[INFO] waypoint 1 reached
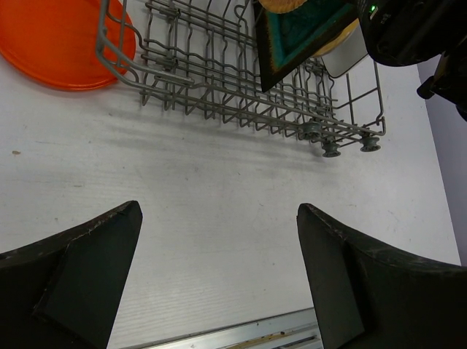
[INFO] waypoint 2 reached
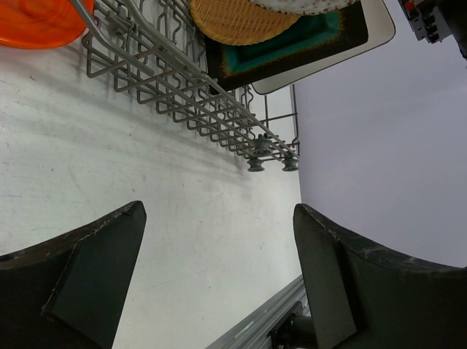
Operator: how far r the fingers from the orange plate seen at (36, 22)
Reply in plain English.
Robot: The separation between the fingertips and the orange plate seen at (36, 22) measures 18.2 cm.
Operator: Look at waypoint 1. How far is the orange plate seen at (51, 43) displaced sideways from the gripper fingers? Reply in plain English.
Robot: Lining my fingers up with the orange plate seen at (51, 43) takes a sideways move of 19.8 cm to the left.
